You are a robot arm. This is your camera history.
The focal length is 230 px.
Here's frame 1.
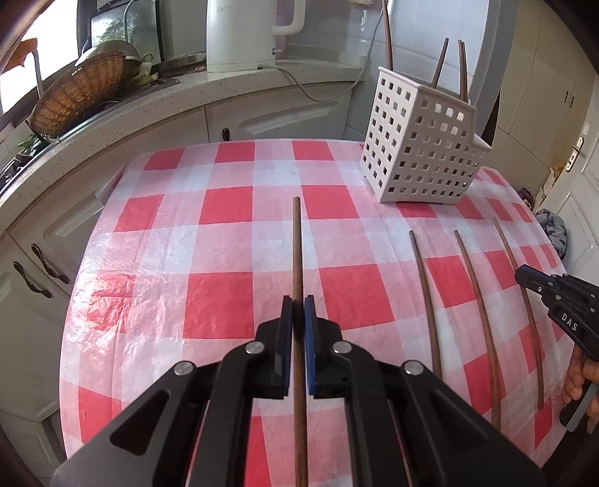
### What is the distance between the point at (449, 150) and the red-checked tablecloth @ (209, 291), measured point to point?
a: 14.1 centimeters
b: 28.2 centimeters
b

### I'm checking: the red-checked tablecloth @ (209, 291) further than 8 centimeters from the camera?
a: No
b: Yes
b

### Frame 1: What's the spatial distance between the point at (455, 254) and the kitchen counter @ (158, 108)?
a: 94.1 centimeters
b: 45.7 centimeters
b

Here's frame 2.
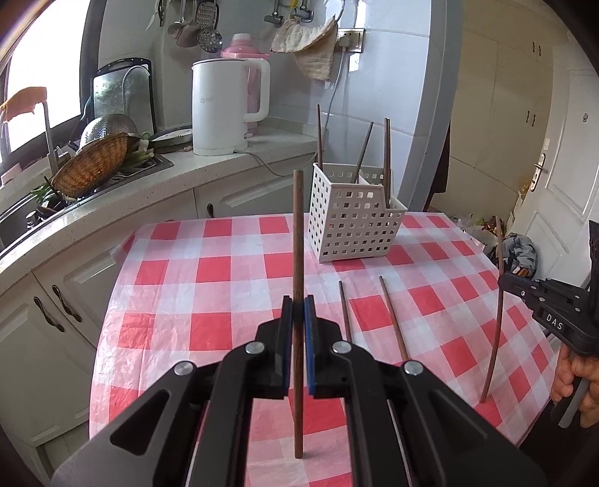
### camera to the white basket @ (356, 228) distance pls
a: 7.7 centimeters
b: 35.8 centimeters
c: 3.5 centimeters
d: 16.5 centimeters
b

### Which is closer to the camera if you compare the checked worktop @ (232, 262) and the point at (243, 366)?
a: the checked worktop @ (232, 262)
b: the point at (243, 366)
b

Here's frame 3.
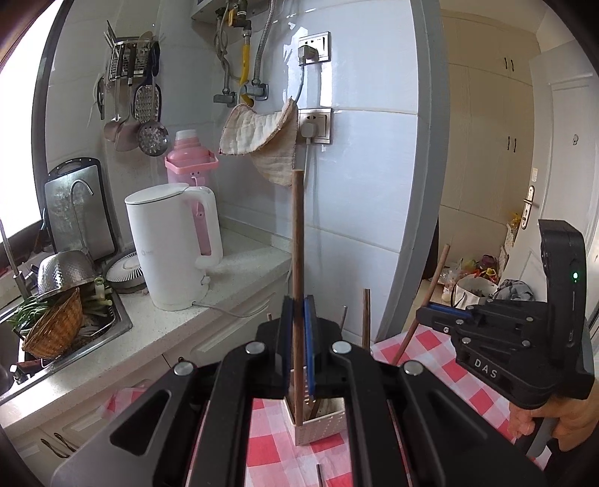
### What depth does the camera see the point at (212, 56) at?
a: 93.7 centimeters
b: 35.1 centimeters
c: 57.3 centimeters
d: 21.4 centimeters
c

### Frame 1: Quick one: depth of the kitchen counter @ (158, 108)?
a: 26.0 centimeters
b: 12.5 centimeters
a

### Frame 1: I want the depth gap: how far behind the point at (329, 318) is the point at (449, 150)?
2.8 centimeters.

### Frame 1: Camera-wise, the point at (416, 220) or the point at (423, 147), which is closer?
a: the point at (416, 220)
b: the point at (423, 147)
b

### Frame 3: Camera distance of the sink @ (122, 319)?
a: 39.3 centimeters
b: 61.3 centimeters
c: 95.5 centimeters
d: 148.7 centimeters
a

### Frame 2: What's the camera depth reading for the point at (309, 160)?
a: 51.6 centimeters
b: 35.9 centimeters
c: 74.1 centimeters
c

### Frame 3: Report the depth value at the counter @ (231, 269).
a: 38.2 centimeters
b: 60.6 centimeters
b

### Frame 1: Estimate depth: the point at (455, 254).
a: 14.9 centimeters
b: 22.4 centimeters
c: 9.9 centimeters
b

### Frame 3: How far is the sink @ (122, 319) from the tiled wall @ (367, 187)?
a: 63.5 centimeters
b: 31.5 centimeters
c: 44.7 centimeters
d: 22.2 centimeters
a

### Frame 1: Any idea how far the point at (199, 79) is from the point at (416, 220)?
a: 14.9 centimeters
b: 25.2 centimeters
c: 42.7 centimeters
c

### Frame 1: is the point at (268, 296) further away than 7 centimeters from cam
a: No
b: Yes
b

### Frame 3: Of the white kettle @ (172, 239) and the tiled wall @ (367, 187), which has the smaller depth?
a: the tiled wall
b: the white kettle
b

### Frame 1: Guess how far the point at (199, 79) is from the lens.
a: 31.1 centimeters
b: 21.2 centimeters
a

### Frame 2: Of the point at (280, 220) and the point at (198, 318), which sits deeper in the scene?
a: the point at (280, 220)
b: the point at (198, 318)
a

